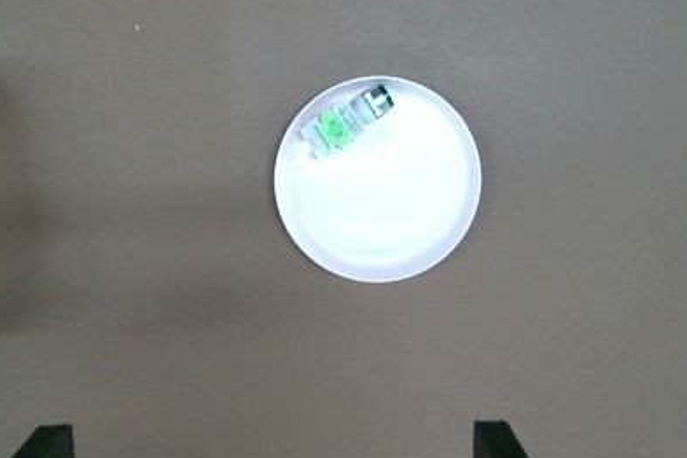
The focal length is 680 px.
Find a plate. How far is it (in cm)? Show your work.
Position in the image: (378, 208)
Edges: (275, 180), (479, 180)
Span in pixels = 479 - 275 = 204 px
Physical span ~ 18.4 cm
Depth = focal length * physical span / span in pixels = 680 * 18.4 / 204 = 61.3 cm
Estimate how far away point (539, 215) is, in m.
0.623
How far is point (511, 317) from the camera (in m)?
0.633
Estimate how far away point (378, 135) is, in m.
0.613
